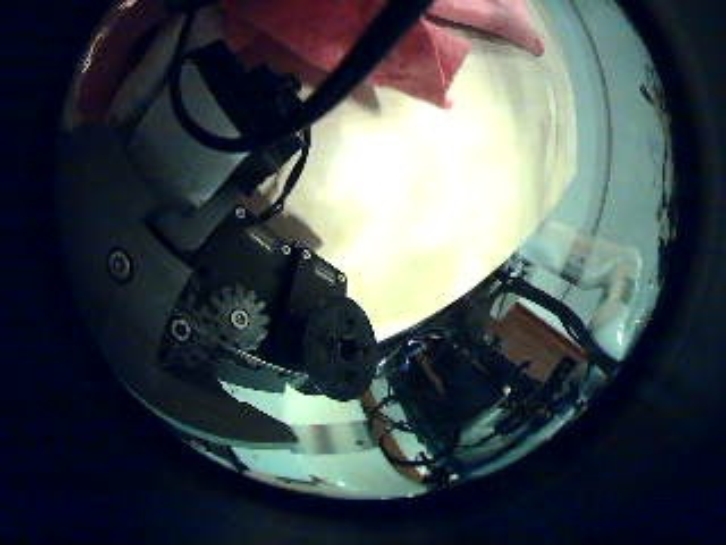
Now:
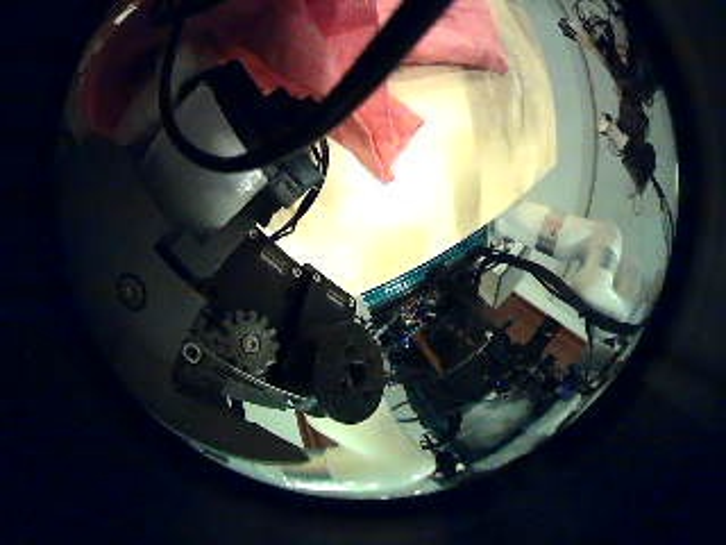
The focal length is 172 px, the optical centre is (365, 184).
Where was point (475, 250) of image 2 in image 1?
[493, 275]
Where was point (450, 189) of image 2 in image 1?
[486, 215]
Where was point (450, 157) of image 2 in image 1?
[491, 170]
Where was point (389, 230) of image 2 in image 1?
[399, 281]
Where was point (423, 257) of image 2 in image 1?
[440, 303]
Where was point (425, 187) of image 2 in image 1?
[457, 216]
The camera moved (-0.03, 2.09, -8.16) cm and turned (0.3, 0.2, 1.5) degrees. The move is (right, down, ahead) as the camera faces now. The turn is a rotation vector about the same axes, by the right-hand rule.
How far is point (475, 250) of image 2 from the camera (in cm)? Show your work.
Same point in image 1: (493, 275)
Lens distortion: too large to triangulate
Estimated depth ≈ 35.4 cm
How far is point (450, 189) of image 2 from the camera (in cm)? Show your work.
Same point in image 1: (486, 215)
Lens distortion: too large to triangulate
Estimated depth ≈ 22.6 cm
